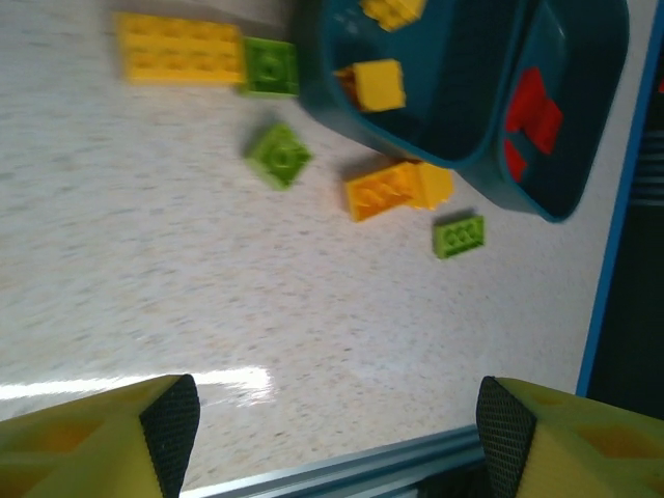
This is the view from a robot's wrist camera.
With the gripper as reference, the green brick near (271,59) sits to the left.
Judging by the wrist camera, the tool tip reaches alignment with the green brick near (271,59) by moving up.
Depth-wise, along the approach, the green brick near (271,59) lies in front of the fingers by 203 millimetres.
